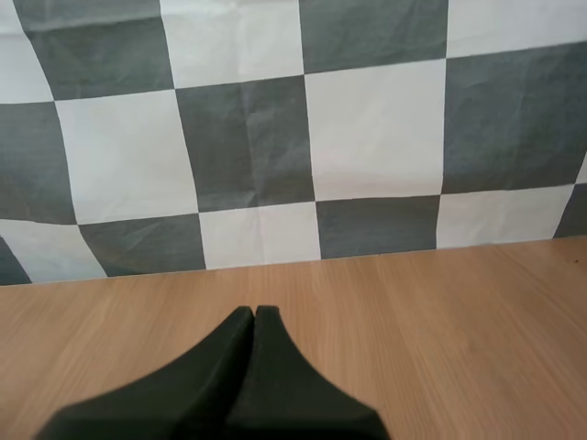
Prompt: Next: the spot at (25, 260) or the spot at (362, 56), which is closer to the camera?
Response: I'd say the spot at (362, 56).

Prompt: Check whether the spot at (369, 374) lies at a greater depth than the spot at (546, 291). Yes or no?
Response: no

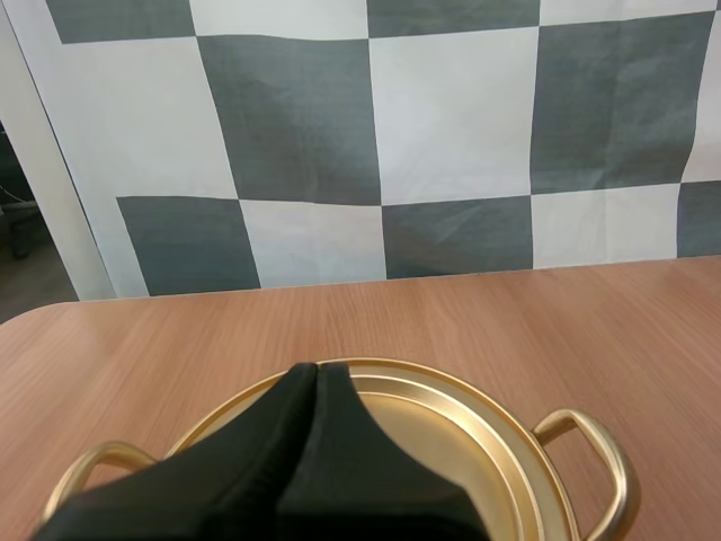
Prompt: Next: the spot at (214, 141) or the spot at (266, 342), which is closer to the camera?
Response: I'd say the spot at (266, 342).

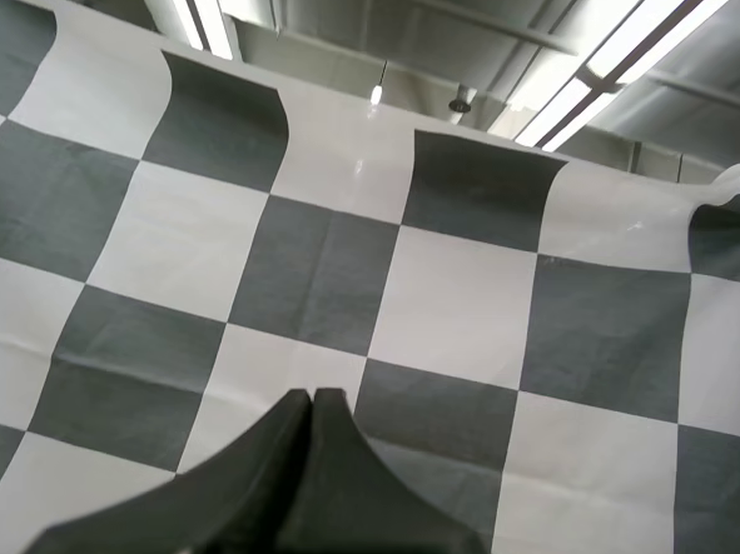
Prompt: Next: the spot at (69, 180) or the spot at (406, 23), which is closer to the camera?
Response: I'd say the spot at (69, 180).

